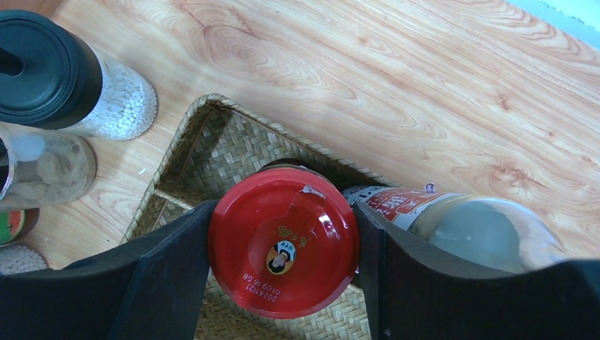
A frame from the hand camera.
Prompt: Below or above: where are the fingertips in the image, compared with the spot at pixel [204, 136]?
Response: below

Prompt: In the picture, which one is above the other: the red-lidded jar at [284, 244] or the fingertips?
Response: the fingertips

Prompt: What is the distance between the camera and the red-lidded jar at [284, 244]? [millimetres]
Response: 119 mm

